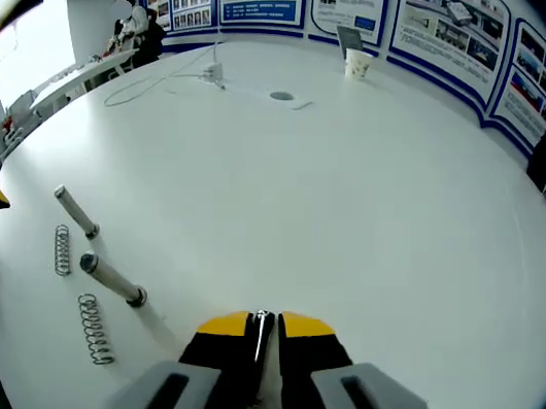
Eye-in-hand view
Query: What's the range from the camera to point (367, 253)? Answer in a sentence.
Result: Looking through the camera, point (367, 253) is about 15.4 cm away.
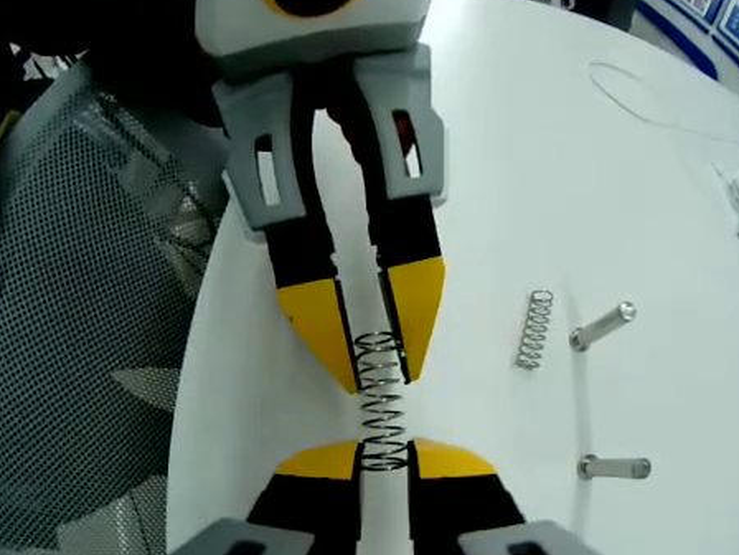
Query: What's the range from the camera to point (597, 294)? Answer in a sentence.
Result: Looking through the camera, point (597, 294) is about 21.4 cm away.
